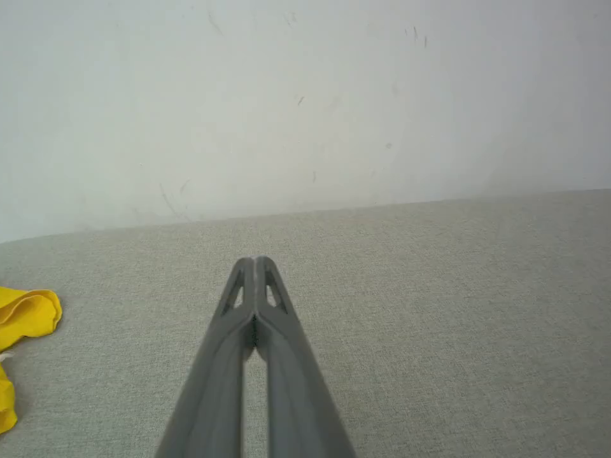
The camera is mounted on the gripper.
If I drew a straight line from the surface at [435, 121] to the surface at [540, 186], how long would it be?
Just about 299 millimetres.
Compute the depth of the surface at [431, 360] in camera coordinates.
242 millimetres, roughly.
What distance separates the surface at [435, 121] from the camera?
It's about 547 millimetres away.
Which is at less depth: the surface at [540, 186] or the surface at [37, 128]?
Going with the surface at [37, 128].
